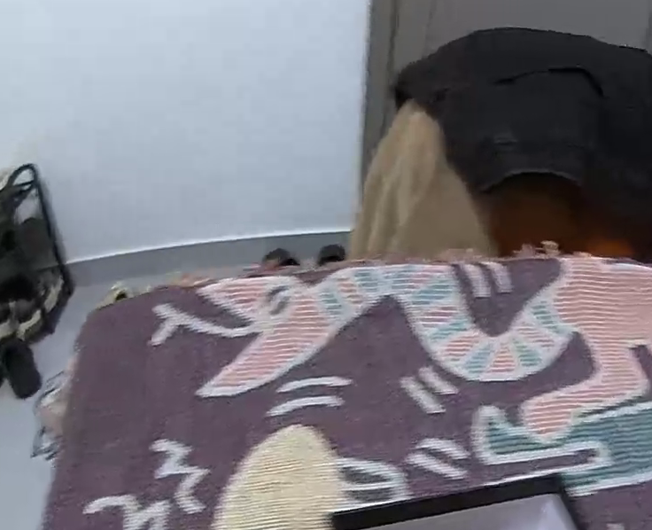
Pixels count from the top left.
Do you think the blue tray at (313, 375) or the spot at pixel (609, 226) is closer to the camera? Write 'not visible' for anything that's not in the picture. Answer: not visible
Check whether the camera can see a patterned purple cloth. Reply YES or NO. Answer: YES
